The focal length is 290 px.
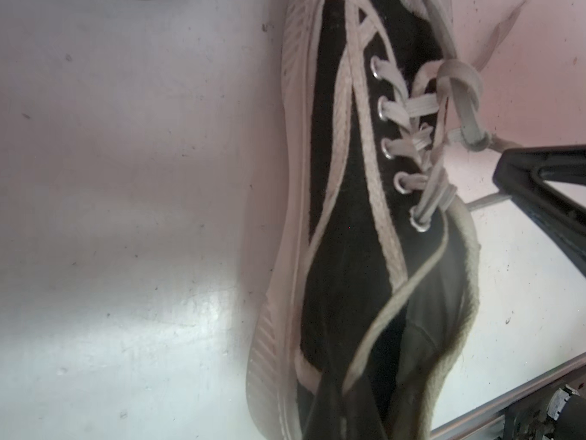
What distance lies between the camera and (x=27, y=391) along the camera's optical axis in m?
0.13

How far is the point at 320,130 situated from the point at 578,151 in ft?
0.35

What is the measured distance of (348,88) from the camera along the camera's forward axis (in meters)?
0.10

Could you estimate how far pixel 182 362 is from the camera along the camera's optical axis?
0.15 m

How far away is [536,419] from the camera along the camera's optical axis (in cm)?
27.7

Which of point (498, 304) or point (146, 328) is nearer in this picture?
point (146, 328)

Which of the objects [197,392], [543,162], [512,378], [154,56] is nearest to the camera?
[543,162]

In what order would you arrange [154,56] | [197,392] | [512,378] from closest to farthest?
[154,56], [197,392], [512,378]

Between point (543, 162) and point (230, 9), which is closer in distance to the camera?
point (543, 162)

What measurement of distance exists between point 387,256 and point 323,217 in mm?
26

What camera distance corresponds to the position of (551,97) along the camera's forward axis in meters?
0.23

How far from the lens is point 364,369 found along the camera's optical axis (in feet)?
0.27

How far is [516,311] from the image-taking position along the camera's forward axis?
0.26 metres

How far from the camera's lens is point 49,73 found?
0.12 meters

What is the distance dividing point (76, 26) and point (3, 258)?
8.5 centimetres

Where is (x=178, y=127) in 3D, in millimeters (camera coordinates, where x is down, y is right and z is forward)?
(-38, -49, 136)

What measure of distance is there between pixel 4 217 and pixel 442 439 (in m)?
0.32

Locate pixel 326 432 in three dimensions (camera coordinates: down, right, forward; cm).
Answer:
(4.5, 0.8, 6.5)

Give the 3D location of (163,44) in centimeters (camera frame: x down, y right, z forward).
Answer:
(-6.9, -5.3, 12.9)

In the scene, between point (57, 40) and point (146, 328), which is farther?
point (146, 328)

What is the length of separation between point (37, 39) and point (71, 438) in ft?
0.49

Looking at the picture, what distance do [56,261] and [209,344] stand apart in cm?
7.1

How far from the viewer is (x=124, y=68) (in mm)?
126
